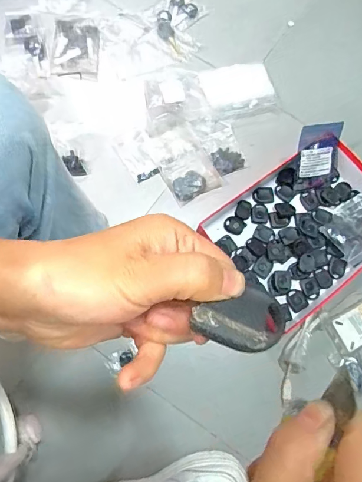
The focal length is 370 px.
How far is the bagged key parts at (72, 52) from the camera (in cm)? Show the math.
Opposite edges: (80, 19), (80, 78)
Actual span ≈ 12.0 cm
Span in the image = 78 - 19 = 59 px
Distance = focal length · actual span / span in the image = 370 · 12.0 / 59 = 75.3 cm
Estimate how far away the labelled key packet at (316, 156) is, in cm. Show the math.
Opposite edges: (322, 123), (313, 188)
Actual span ≈ 12.2 cm
Span in the image = √((322 - 313)² + (188 - 123)²) = 66 px
Distance = focal length · actual span / span in the image = 370 · 12.2 / 66 = 68.4 cm
